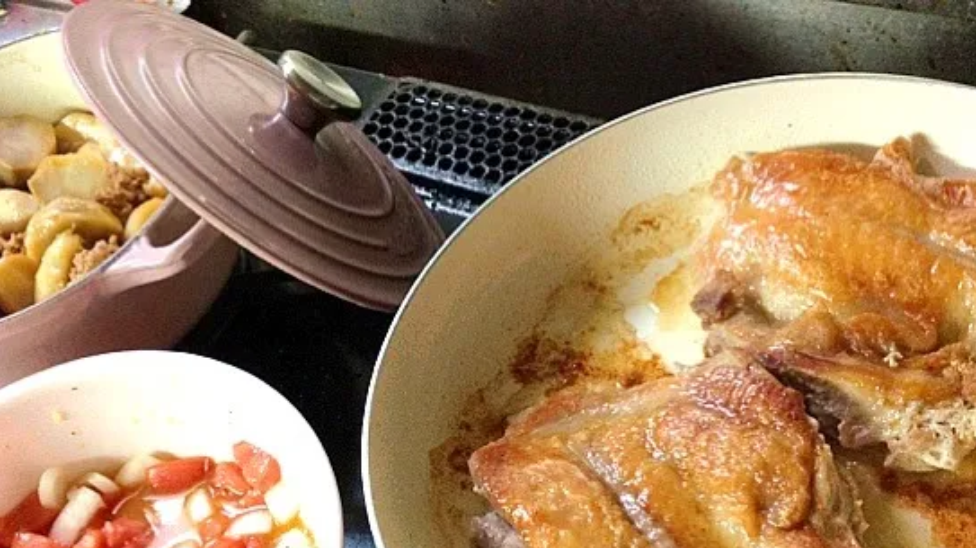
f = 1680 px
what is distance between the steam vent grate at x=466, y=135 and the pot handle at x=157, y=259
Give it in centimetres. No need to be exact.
about 24 cm

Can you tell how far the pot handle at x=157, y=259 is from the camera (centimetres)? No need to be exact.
about 79 cm

